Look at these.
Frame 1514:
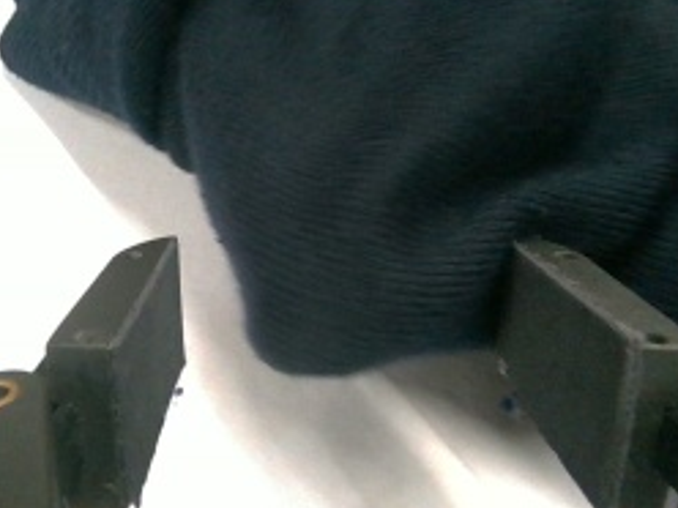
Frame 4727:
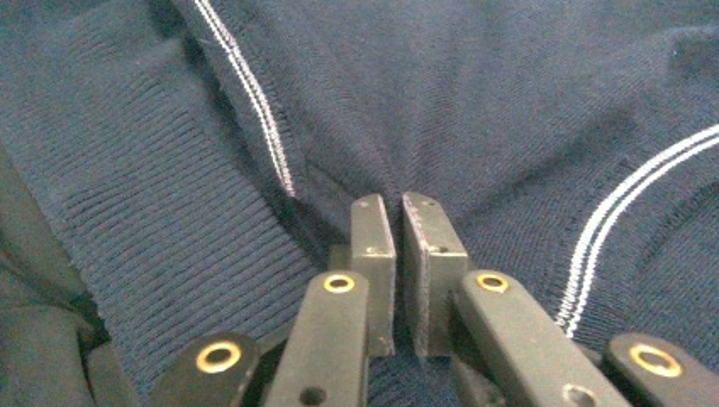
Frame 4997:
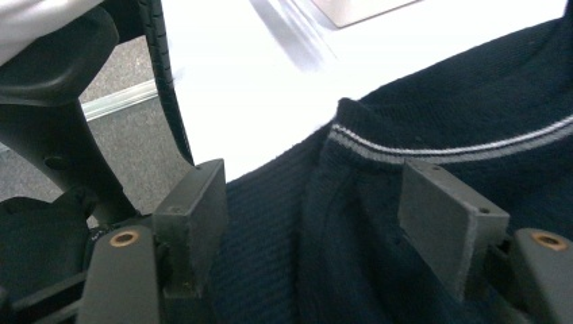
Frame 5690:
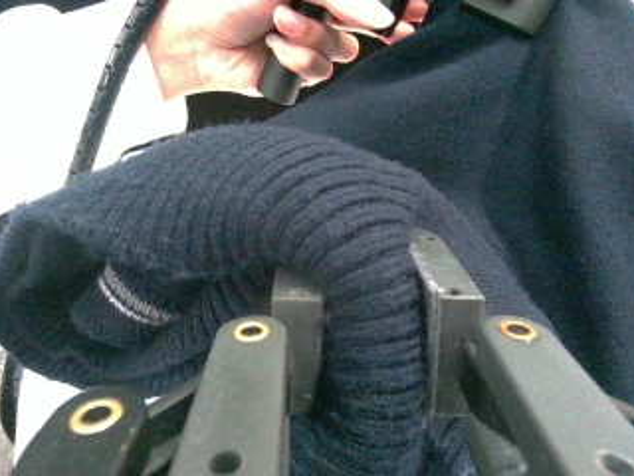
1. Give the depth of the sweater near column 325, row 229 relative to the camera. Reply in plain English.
Measured from the camera, the sweater near column 325, row 229 is 85mm away.
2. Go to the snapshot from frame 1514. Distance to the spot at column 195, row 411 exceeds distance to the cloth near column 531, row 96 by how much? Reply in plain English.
The spot at column 195, row 411 is farther from the camera than the cloth near column 531, row 96 by 34mm.
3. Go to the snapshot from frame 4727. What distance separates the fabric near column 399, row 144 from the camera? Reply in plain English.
The depth of the fabric near column 399, row 144 is 162mm.
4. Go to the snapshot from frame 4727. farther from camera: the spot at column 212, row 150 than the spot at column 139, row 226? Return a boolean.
true
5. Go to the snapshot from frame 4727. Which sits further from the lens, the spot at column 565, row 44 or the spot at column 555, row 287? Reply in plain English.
Ranking the spot at column 555, row 287 and the spot at column 565, row 44 by depth, the farther comes out as the spot at column 565, row 44.
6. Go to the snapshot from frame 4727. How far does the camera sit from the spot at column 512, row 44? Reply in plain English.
The camera sees the spot at column 512, row 44 at a depth of 192mm.
